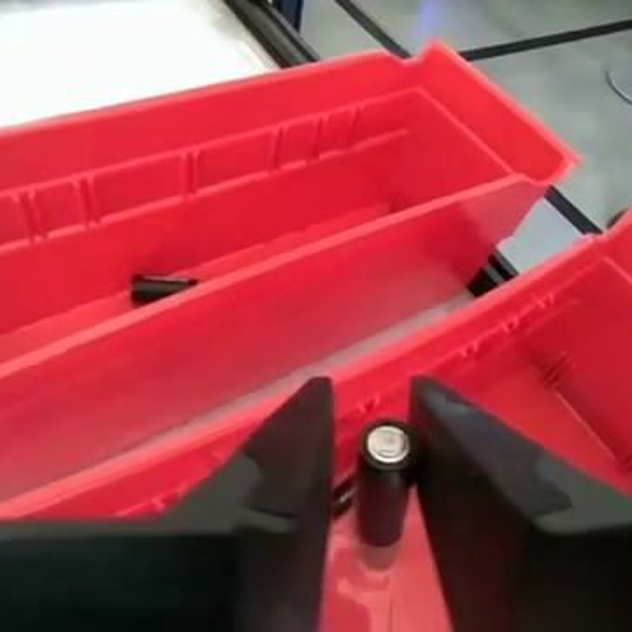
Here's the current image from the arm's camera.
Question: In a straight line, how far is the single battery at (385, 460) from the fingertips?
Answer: Estimated at 1.5cm.

